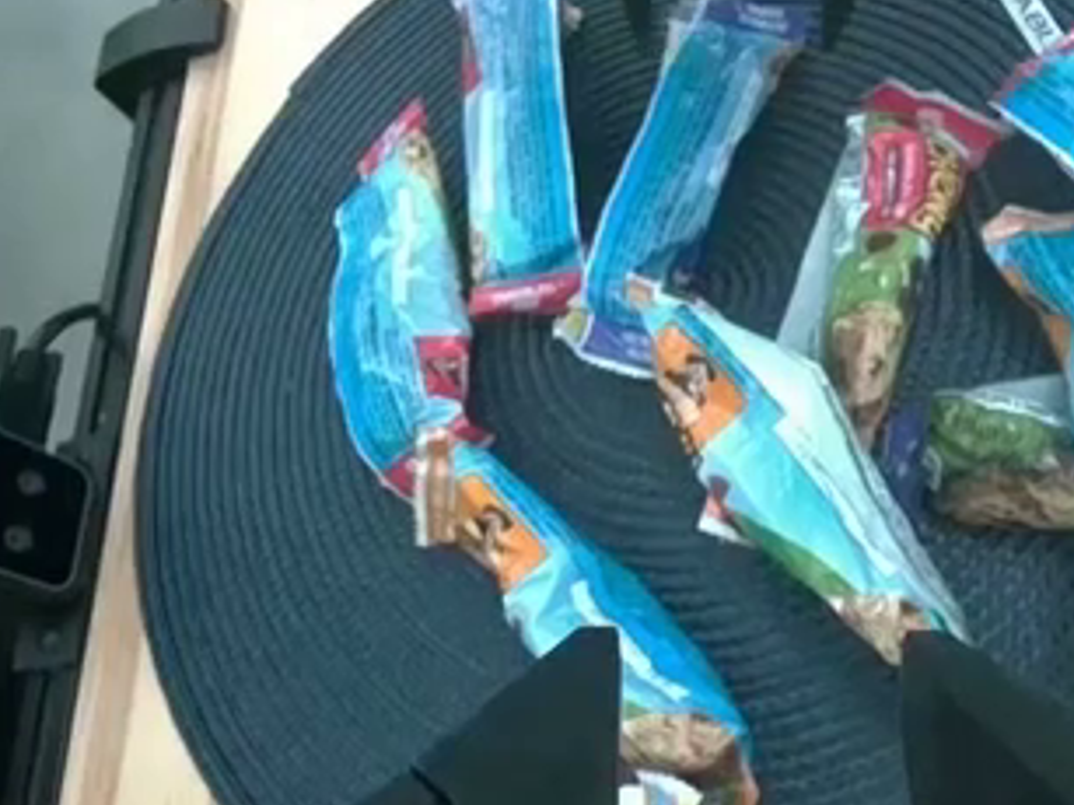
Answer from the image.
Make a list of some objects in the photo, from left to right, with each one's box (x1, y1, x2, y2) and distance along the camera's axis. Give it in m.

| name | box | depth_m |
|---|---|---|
| granola bar wrapper | [329, 102, 483, 497] | 0.330 |
| granola bar wrapper | [647, 298, 966, 665] | 0.253 |
| granola bar wrapper | [777, 80, 1004, 444] | 0.291 |

